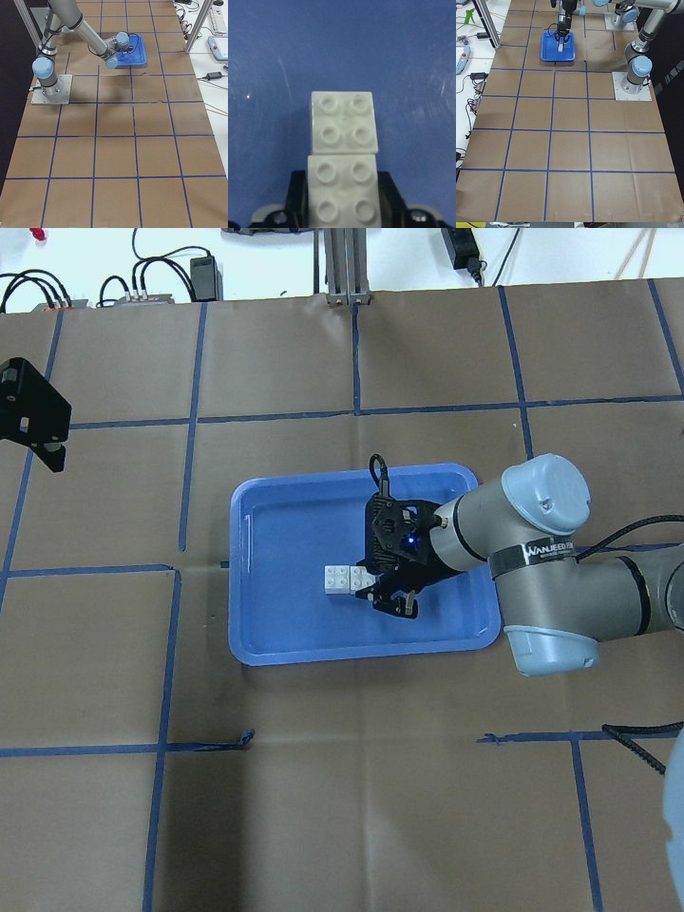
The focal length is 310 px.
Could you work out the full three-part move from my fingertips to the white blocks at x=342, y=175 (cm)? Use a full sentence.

The end effector reaches the white blocks at x=342, y=175 with its fingertips after moving 0.0 cm right, 1.5 cm up and 1.6 cm back.

